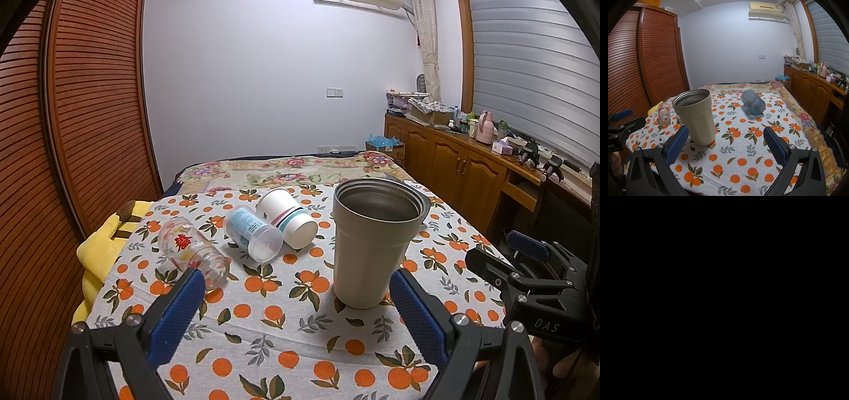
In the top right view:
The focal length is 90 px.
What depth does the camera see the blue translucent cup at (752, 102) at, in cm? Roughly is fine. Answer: around 30 cm
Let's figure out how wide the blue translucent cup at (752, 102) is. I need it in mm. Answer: around 61 mm
